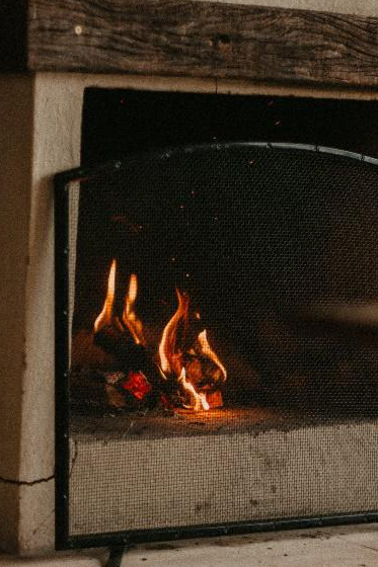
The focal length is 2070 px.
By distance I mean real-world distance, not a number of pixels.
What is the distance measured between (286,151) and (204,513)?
3.47 feet

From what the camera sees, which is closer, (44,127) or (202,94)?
(44,127)

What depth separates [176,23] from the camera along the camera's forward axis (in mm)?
5608

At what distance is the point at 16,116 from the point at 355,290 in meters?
1.22

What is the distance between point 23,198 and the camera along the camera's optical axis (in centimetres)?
548

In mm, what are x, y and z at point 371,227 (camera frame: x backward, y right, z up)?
(-6133, 540, 166)

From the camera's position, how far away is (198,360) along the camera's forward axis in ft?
19.9

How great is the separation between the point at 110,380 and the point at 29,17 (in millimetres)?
1210

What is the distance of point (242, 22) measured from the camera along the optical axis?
573 cm

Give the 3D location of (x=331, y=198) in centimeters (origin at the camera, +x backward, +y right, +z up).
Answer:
(-599, 41, 24)

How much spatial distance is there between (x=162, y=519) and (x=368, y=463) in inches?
29.7

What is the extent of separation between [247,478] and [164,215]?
845mm

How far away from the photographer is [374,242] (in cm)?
615

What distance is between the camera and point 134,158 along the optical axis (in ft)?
17.9

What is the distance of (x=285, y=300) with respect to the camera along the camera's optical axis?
19.4 feet

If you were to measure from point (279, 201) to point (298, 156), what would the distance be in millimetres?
141

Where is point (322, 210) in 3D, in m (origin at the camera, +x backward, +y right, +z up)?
(-5.97, 0.39, 0.21)

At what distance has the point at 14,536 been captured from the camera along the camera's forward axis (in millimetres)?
5603

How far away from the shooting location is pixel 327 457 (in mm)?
6176
